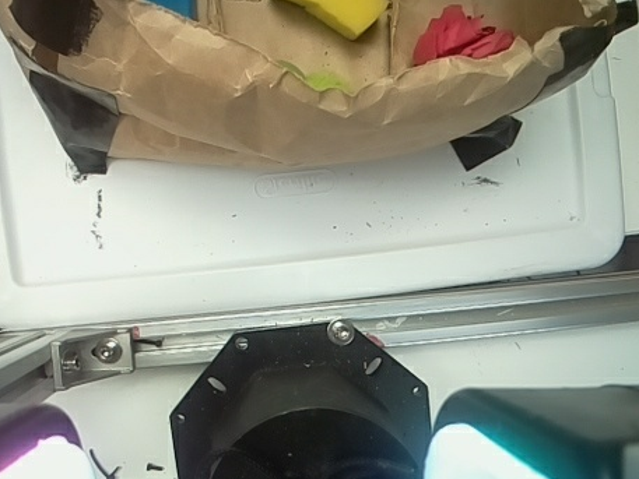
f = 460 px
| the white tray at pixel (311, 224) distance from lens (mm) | 272 |
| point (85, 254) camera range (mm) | 254 |
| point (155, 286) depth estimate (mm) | 256 |
